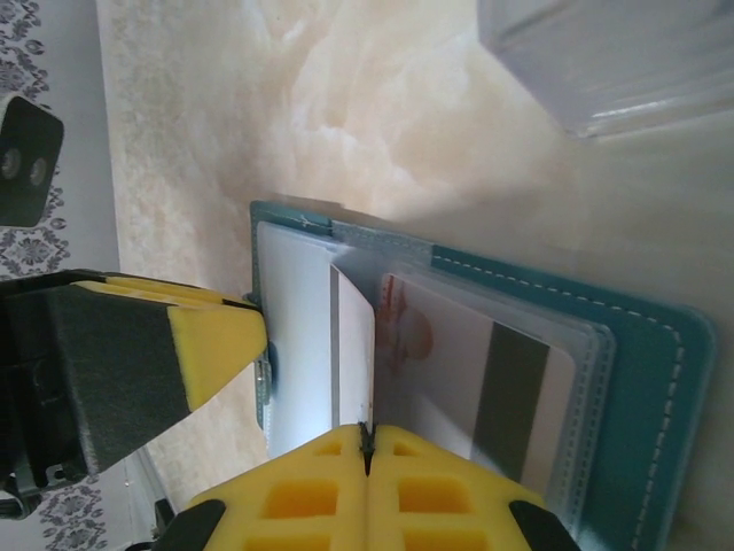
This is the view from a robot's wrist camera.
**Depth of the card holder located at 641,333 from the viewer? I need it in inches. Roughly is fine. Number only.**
3

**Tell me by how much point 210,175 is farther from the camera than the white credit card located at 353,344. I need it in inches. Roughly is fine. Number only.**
4

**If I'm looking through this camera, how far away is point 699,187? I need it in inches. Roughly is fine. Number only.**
3

